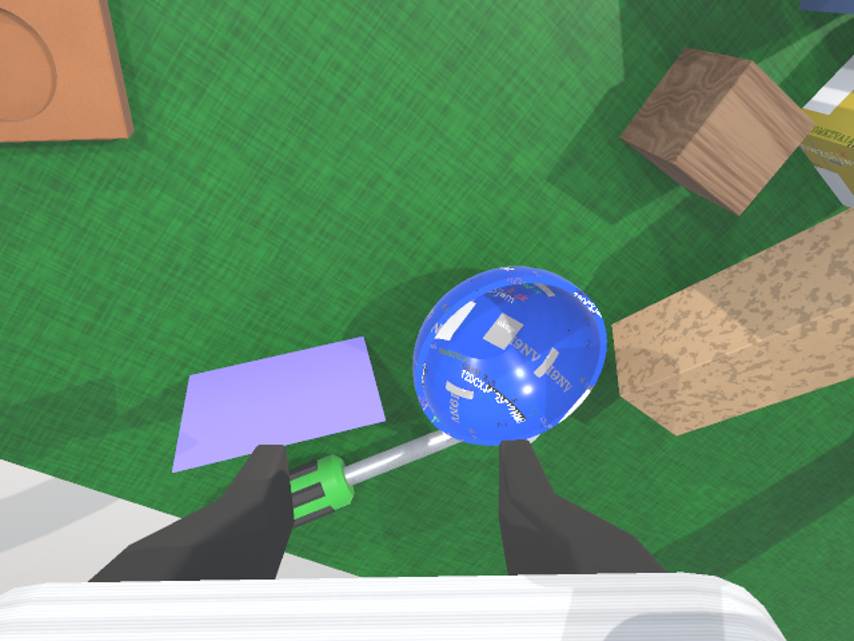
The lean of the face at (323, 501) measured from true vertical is 83 degrees.
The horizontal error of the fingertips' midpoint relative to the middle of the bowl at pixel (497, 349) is 8.1 cm.
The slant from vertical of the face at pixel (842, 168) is 0 degrees.
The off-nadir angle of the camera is 32 degrees.
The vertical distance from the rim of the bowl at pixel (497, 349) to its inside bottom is 3.4 cm.
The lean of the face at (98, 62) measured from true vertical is 90 degrees.
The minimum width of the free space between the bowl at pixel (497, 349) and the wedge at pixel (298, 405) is 1.5 cm.
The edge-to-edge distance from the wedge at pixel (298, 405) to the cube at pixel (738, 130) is 13.7 cm.
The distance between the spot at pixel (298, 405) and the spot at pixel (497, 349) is 10.1 cm.
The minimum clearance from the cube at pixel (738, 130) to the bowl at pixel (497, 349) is 5.6 cm.
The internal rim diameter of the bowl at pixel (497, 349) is 7.7 cm.
